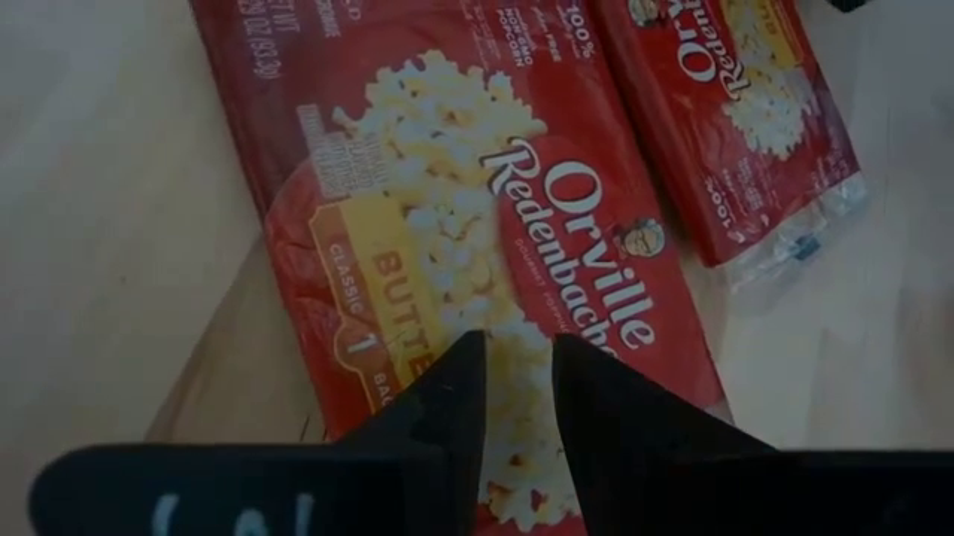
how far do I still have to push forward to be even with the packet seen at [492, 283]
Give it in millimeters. Approximately 12 mm.
